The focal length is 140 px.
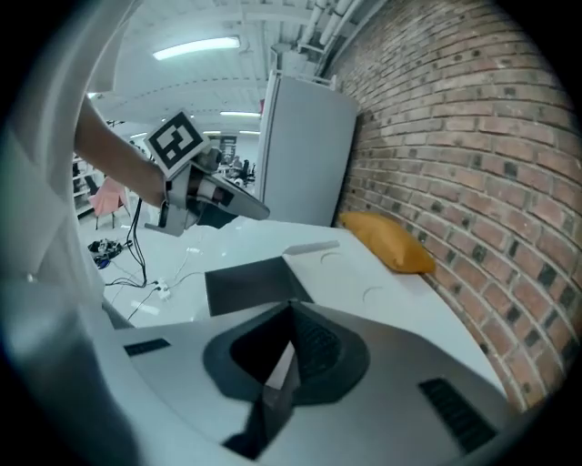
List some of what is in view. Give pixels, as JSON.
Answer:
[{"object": "brick wall", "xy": [473, 163]}]

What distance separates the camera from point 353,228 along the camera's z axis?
54.9cm

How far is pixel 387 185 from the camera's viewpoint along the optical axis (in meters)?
0.541

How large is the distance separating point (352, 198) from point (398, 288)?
2.433ft

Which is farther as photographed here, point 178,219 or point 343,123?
point 343,123

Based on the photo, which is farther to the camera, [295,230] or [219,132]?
[219,132]

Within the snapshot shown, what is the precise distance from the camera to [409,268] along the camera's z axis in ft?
0.988

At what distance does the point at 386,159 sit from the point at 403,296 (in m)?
0.644

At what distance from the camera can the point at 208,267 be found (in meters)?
0.305

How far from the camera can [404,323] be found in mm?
144

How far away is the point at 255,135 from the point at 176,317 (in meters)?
5.739

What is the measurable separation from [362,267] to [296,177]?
2.256 ft

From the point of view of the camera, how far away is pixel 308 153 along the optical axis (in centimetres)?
73.4

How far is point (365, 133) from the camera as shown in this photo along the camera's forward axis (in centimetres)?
68.6

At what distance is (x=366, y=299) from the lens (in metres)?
0.175

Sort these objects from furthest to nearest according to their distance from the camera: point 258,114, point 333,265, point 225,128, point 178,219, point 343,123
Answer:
1. point 225,128
2. point 258,114
3. point 343,123
4. point 333,265
5. point 178,219

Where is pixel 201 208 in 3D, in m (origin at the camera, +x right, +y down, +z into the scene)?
(-0.145, -0.039, 0.195)

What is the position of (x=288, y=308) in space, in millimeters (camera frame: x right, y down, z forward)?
(-2, 58, 97)
